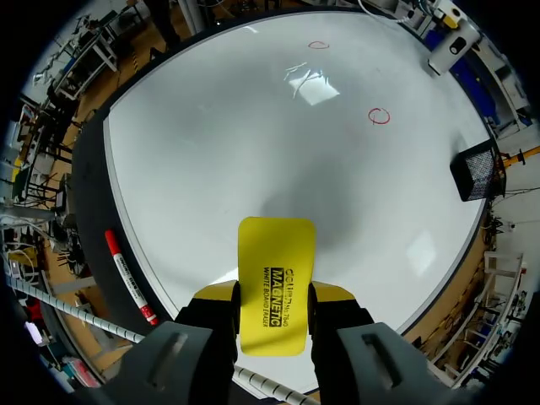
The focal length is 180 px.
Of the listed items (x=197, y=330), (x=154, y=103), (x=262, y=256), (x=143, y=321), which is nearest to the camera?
(x=197, y=330)

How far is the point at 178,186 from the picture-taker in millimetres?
175

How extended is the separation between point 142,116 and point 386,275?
1.298ft

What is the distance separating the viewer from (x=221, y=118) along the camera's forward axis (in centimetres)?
18.3

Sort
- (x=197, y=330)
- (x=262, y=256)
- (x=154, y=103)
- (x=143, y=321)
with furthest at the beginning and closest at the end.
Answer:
(x=154, y=103), (x=143, y=321), (x=262, y=256), (x=197, y=330)

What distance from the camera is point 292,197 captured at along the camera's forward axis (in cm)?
17.4

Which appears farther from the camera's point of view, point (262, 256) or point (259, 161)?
point (259, 161)

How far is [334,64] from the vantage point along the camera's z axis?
193mm

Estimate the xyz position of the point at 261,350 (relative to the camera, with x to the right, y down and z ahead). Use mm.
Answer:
(-8, 96, 90)

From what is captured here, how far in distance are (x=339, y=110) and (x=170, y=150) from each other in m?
0.210

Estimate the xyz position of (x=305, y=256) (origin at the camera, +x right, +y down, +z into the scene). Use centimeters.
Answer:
(1.8, 2.9, 9.8)

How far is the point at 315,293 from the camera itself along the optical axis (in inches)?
3.30

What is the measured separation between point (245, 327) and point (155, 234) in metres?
0.149

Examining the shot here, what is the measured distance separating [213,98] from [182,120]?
0.156 feet

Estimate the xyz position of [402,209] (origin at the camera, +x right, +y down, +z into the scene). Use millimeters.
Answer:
(153, 4, 172)

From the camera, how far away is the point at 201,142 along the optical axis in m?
0.180

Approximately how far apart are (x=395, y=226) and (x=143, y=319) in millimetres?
346

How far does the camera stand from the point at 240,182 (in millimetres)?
175

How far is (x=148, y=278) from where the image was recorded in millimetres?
165

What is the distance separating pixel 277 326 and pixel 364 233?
130 mm

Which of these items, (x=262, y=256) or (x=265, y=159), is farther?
(x=265, y=159)

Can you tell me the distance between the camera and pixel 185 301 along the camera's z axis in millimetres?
163

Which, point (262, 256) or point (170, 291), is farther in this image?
point (170, 291)
